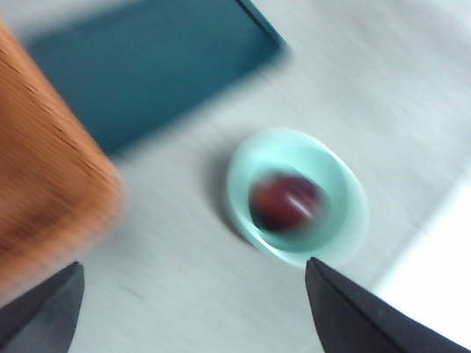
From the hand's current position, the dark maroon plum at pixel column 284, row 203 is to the right.
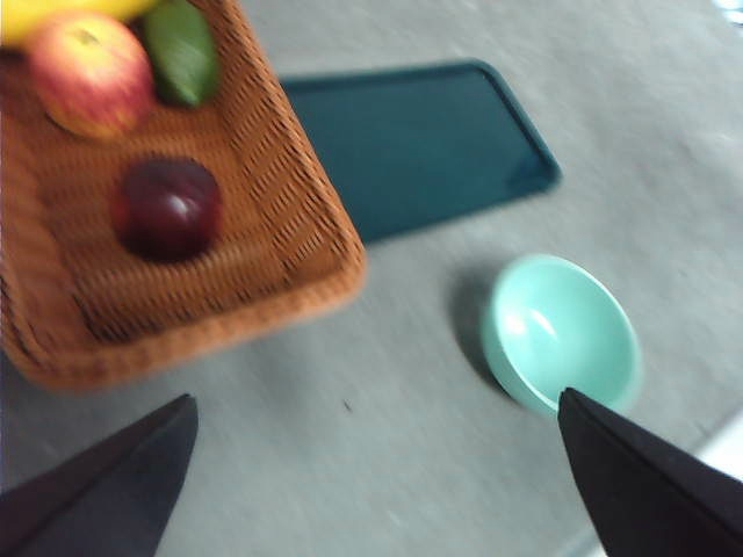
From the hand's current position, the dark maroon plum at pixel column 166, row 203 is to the left.
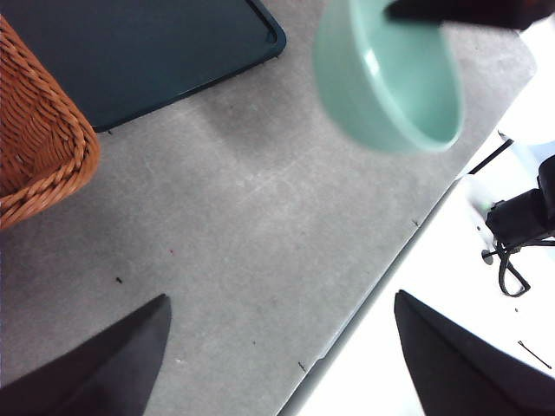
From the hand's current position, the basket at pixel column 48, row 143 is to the left.
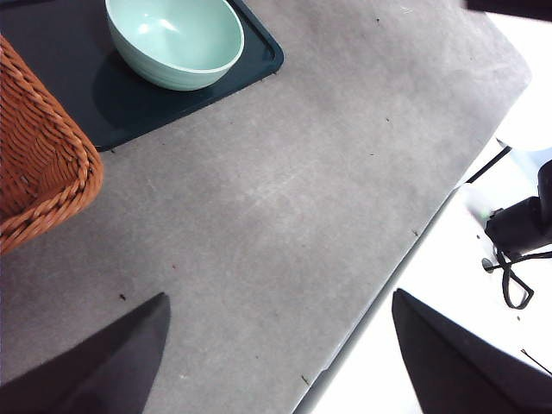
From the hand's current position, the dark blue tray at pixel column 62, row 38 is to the left.
